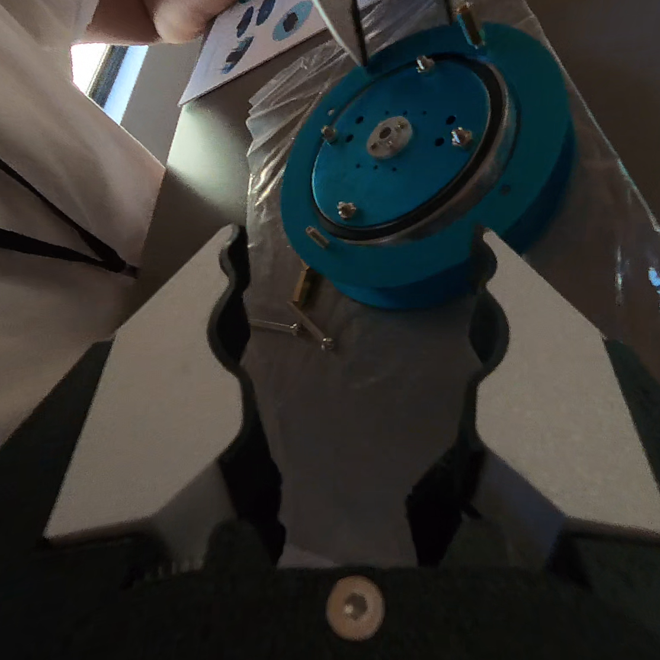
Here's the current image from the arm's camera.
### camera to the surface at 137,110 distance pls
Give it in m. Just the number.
2.07

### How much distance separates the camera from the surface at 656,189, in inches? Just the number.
5

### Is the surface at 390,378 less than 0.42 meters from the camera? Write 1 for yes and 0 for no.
1

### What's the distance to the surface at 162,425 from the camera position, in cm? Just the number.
8

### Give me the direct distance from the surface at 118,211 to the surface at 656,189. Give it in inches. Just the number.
13

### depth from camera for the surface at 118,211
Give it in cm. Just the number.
34

